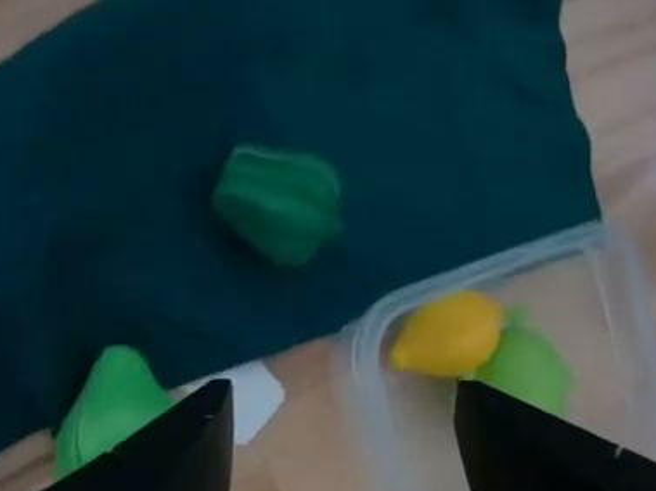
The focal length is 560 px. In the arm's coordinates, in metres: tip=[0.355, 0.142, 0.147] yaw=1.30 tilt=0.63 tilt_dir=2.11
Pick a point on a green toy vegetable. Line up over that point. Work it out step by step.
Green toy vegetable: at (276, 199)
Spot straight below the gripper: (167, 387)
Error right in the picture ≈ 0.035 m
Error up in the picture ≈ 0.077 m
Picture right, in the arm's axes = (cos(yaw), sin(yaw)) = (cos(1.30), sin(1.30)) = (0.267, 0.964)
Picture up, in the arm's axes = (-sin(yaw), cos(yaw)) = (-0.964, 0.267)
Move = error right × picture right + error up × picture up = 0.035 × (0.267, 0.964) + 0.077 × (-0.964, 0.267) = (-0.065, 0.054) m
Target = tip + move = (0.355, 0.142) + (-0.065, 0.054) = (0.290, 0.196) m
Distance to move = √((-0.065)² + 0.054²) = 0.085 m
Already lined up (within 0.02 m)? 0.085 ≥ 0.02, so no
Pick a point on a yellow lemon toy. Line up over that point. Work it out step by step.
Yellow lemon toy: at (449, 341)
Spot straight below the gripper: (167, 387)
Error right in the picture ≈ 0.125 m
Error up in the picture ≈ 0.020 m
Picture right, in the arm's axes = (cos(yaw), sin(yaw)) = (cos(1.30), sin(1.30)) = (0.267, 0.964)
Picture up, in the arm's axes = (-sin(yaw), cos(yaw)) = (-0.964, 0.267)
Move = error right × picture right + error up × picture up = 0.125 × (0.267, 0.964) + 0.020 × (-0.964, 0.267) = (0.014, 0.126) m
Target = tip + move = (0.355, 0.142) + (0.014, 0.126) = (0.369, 0.268) m
Distance to move = √(0.014² + 0.126²) = 0.127 m
Already lined up (within 0.02 m)? 0.127 ≥ 0.02, so no
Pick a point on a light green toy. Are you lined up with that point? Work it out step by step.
Light green toy: at (122, 401)
Spot straight below the gripper: (167, 387)
Error right in the picture ≈ -0.024 m
Error up in the picture ≈ -0.004 m
Picture right, in the arm's axes = (cos(yaw), sin(yaw)) = (cos(1.30), sin(1.30)) = (0.267, 0.964)
Picture up, in the arm's axes = (-sin(yaw), cos(yaw)) = (-0.964, 0.267)
Move = error right × picture right + error up × picture up = -0.024 × (0.267, 0.964) + (-0.004) × (-0.964, 0.267) = (-0.003, -0.024) m
Target = tip + move = (0.355, 0.142) + (-0.003, -0.024) = (0.352, 0.118) m
Distance to move = √((-0.003)² + (-0.024)²) = 0.024 m
Lined up (within 0.02 m)? 0.024 ≥ 0.02, so no
